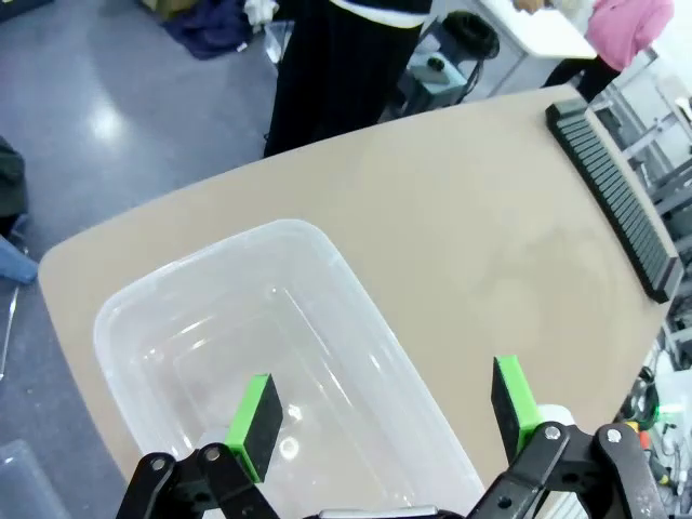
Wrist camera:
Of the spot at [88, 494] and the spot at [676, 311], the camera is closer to the spot at [88, 494].
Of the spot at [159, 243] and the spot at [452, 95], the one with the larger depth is the spot at [452, 95].
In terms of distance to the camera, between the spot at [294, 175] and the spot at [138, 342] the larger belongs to the spot at [294, 175].
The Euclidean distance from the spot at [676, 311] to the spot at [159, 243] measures 315.4 centimetres.
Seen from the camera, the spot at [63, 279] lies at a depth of 32.8 centimetres.
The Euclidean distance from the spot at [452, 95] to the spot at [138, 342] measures 147.1 centimetres.
